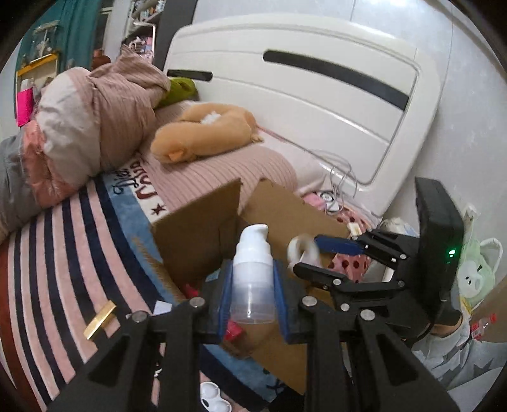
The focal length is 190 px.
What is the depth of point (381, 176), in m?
0.469
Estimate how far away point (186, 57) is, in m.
0.803
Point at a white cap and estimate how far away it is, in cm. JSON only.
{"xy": [253, 252], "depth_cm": 11.9}
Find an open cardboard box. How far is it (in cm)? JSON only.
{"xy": [196, 228], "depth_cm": 23.5}
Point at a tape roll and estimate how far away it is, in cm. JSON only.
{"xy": [301, 250], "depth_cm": 21.0}
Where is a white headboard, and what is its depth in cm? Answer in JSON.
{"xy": [301, 105], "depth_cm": 55.3}
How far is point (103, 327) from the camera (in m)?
0.205
